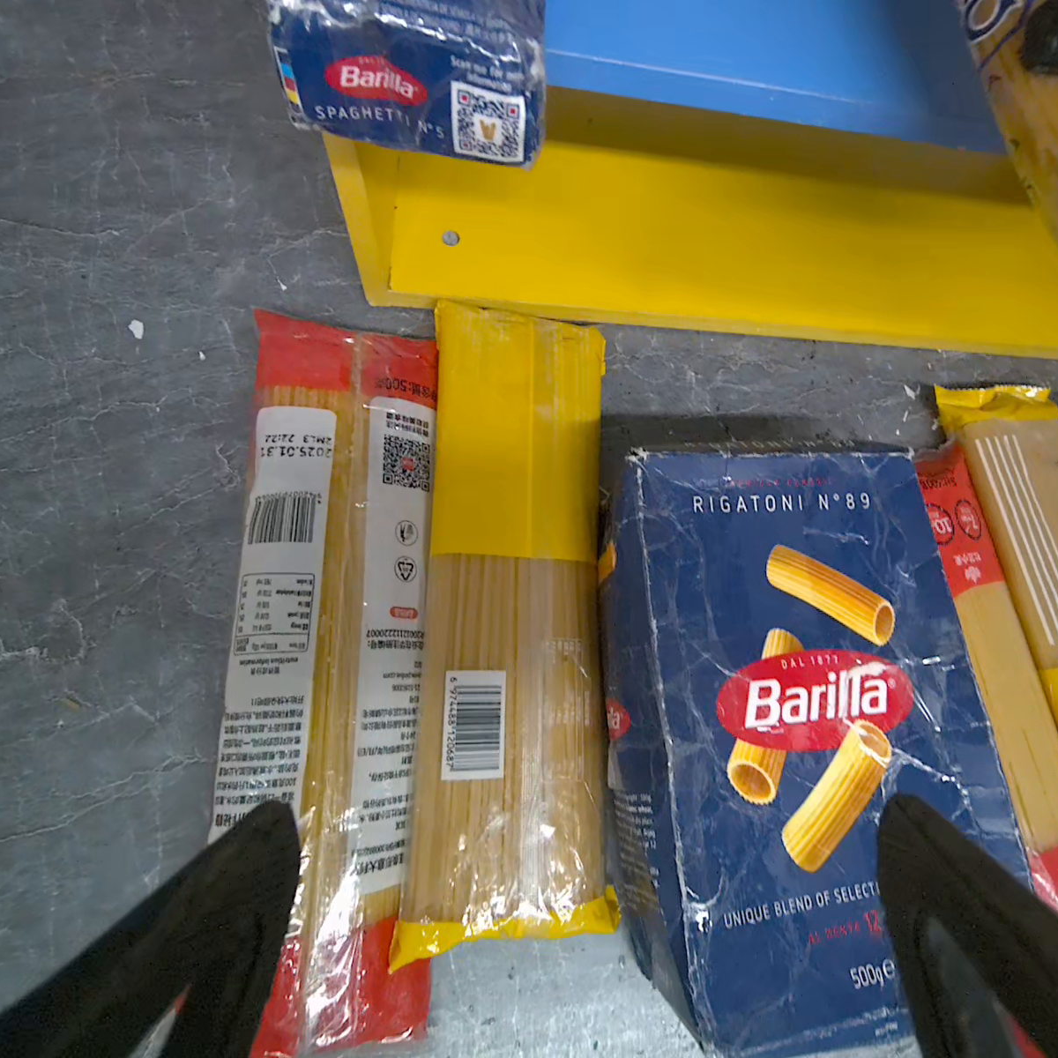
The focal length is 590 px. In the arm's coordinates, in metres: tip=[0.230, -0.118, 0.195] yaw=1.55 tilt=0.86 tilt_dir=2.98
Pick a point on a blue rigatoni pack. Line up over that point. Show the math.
Blue rigatoni pack: at (793, 696)
Spot straight below the gripper: (520, 798)
Error right in the image ≈ 0.104 m
Error up in the image ≈ 0.034 m
Image right, in the arm's axes = (cos(yaw), sin(yaw)) = (cos(1.55), sin(1.55)) = (0.021, 1.000)
Image up, in the arm's axes = (-sin(yaw), cos(yaw)) = (-1.000, 0.021)
Move = error right × image right + error up × image up = 0.104 × (0.021, 1.000) + 0.034 × (-1.000, 0.021) = (-0.032, 0.105) m
New position = tip + move = (0.230, -0.118) + (-0.032, 0.105) = (0.198, -0.013) m
Distance to move = √((-0.032)² + 0.105²) = 0.110 m
Lined up to begin with (within 0.02 m)? 0.110 ≥ 0.02, so no
